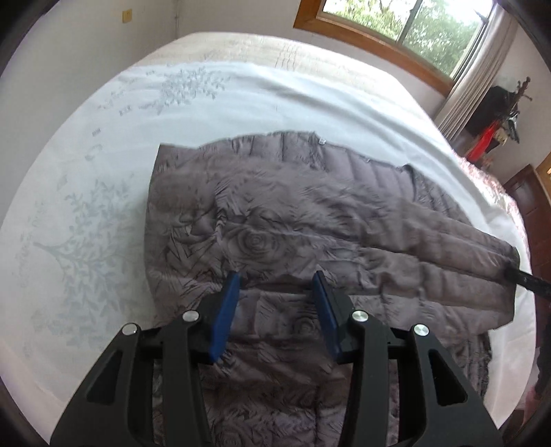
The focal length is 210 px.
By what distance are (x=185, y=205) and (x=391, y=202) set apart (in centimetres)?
15.6

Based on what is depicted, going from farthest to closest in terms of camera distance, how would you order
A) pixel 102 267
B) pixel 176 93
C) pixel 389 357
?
pixel 176 93
pixel 102 267
pixel 389 357

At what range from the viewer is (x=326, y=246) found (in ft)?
0.426

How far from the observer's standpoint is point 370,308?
0.378ft

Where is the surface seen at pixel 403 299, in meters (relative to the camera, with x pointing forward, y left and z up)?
(0.120, -0.090, -0.048)

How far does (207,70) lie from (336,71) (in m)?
0.351

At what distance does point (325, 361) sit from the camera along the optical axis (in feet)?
0.336

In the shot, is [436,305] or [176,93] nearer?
[436,305]

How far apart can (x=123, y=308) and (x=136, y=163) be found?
0.150 m

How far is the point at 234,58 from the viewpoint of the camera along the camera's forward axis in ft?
1.239

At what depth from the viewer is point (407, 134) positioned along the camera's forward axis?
1.080 feet

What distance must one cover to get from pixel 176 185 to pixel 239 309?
0.299ft

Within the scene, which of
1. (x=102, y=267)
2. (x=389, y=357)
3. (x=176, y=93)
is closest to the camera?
(x=389, y=357)

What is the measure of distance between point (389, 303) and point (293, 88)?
1.174 ft

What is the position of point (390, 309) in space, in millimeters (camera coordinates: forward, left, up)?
(115, -76, -52)

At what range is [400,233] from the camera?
0.142m

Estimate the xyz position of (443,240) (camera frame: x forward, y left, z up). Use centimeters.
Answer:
(14.2, -15.0, -1.0)

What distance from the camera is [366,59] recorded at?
100.2 cm

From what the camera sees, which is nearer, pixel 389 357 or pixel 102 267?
pixel 389 357

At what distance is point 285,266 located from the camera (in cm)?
12.0

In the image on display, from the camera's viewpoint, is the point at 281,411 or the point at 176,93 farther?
the point at 176,93

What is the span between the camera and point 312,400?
9.9 cm

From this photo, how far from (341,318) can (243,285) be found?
0.059 m
